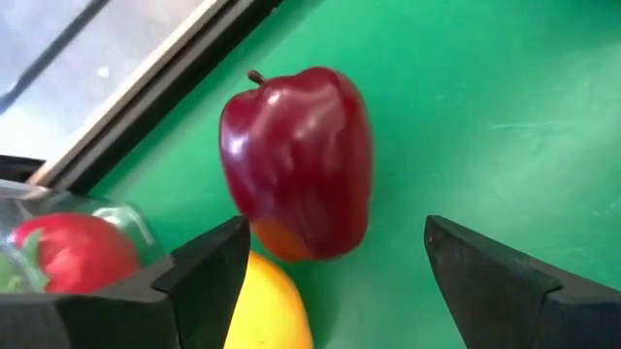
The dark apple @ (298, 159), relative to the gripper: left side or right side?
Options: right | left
left
